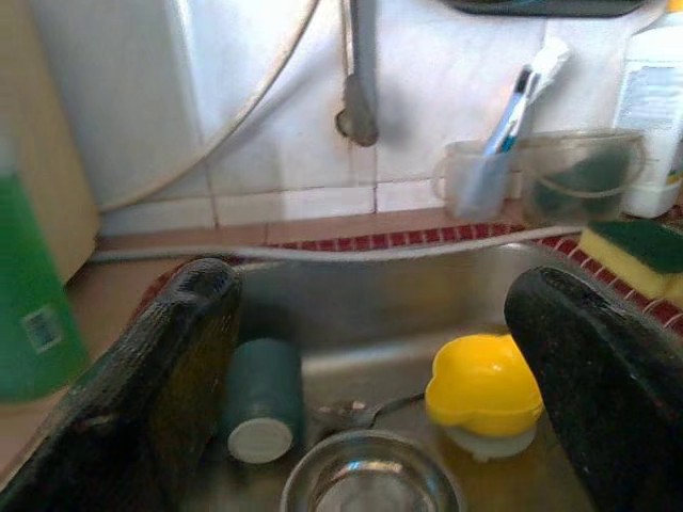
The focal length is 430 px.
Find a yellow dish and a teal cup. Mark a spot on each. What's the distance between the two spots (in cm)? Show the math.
Yellow dish: pixel (482, 389), depth ≈ 40.9 cm
Teal cup: pixel (260, 400), depth ≈ 38.0 cm
Difference across the image ≈ 20.6 cm
Depth difference = 40.9 − 38.0 = 2.9 cm
Distance = √(difference across the image² + depth difference²) = √(20.6² + 2.9²) = 20.8 cm
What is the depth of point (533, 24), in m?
0.461
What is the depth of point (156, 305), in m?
0.077
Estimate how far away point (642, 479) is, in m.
0.062
